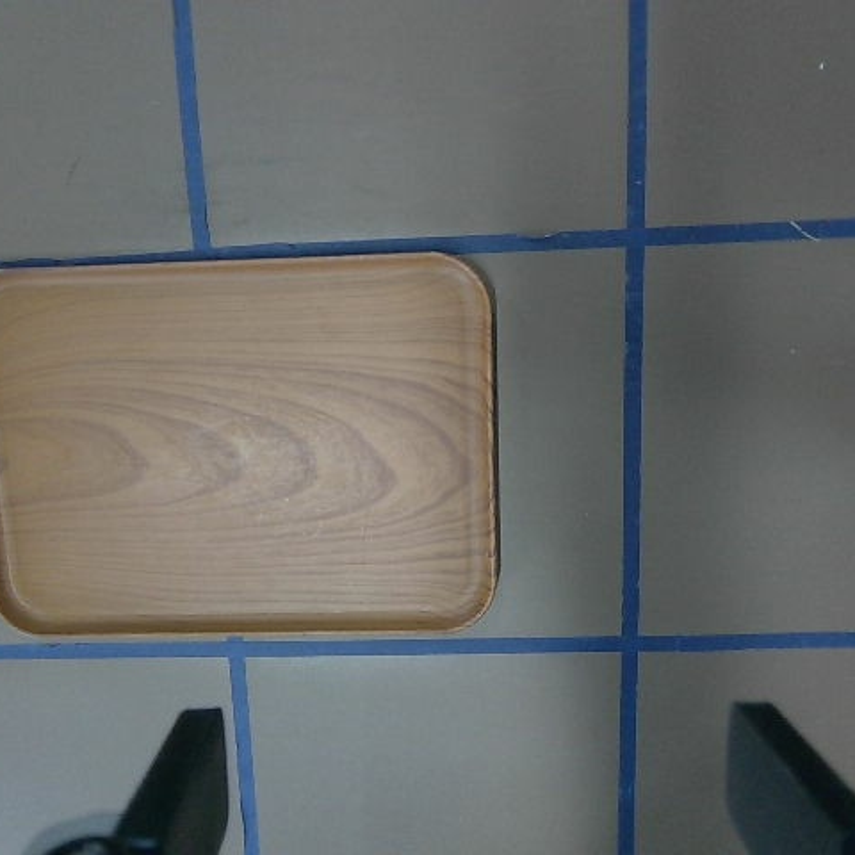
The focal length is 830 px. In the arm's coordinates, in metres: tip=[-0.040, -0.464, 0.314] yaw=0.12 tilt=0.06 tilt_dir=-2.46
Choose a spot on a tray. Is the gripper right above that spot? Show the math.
Tray: pixel (221, 446)
Going straight down, the gripper lands at: (460, 447)
Gap right in the picture: about -0.142 m
Gap up in the picture: about 0.003 m
Picture right, in the arm's axes = (cos(yaw), sin(yaw)) = (cos(0.12), sin(0.12)) = (0.993, 0.120)
Picture up, in the arm's axes = (-sin(yaw), cos(yaw)) = (-0.120, 0.993)
Move = gap right * picture right + gap up * picture up = -0.142 * (0.993, 0.120) + 0.003 * (-0.120, 0.993) = (-0.141, -0.014) m
Target = tip + move = (-0.040, -0.464) + (-0.141, -0.014) = (-0.181, -0.478) m
Distance to move = sqrt((-0.141)^2 + (-0.014)^2) = 0.142 m
Lined up (within 0.02 m)? 0.142 >= 0.02, so no
